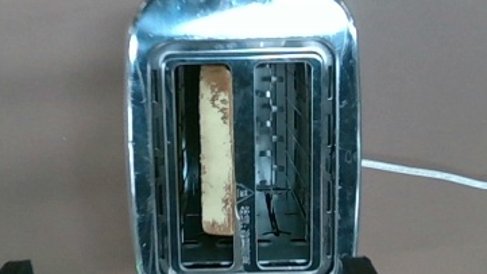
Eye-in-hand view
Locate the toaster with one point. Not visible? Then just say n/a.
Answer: (243, 22)
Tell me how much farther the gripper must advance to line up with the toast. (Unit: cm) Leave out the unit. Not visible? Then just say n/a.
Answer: 17.3
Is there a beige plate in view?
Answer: no
